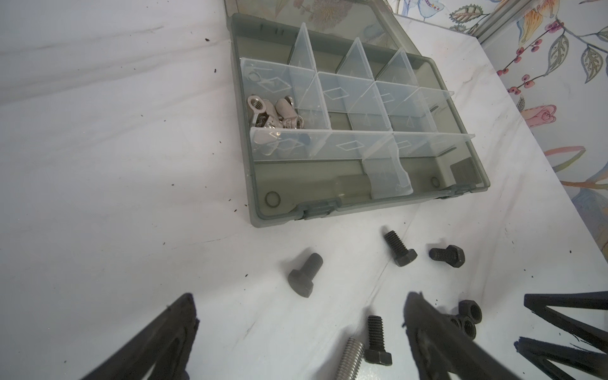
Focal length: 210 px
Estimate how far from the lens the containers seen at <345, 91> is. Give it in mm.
243mm
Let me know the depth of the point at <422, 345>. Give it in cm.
8.2cm
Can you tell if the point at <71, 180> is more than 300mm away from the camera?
no
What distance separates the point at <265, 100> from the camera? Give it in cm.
21.5cm
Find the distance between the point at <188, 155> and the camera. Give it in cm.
19.8cm
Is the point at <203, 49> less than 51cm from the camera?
yes
